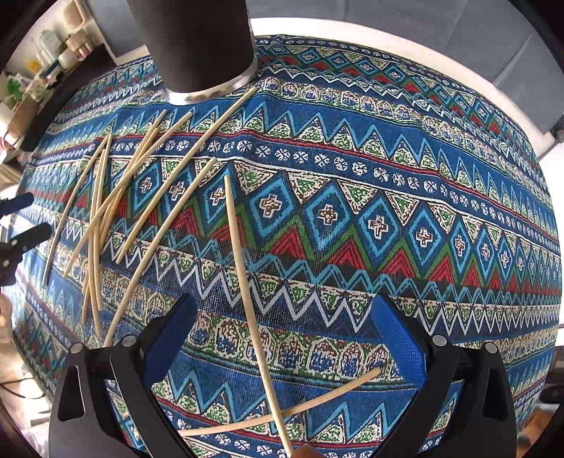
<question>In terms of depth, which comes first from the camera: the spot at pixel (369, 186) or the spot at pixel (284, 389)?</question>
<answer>The closer one is the spot at pixel (284, 389).</answer>
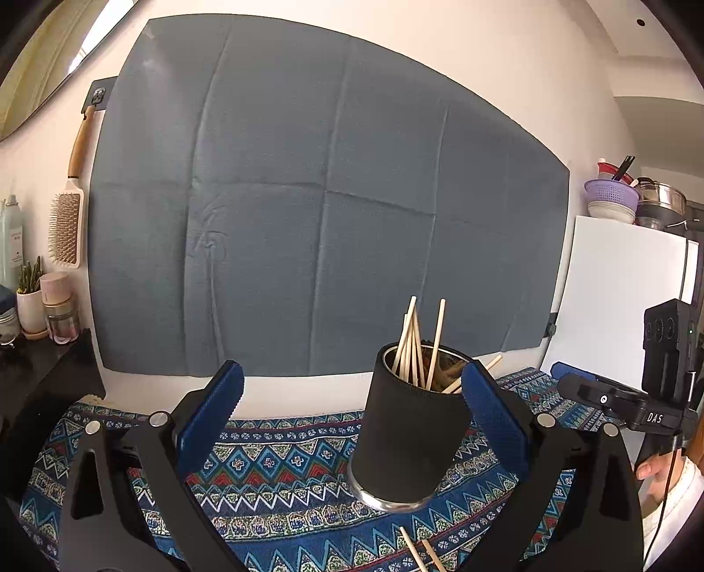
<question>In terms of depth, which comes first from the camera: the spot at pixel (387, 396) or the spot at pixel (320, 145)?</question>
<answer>The closer one is the spot at pixel (387, 396).</answer>
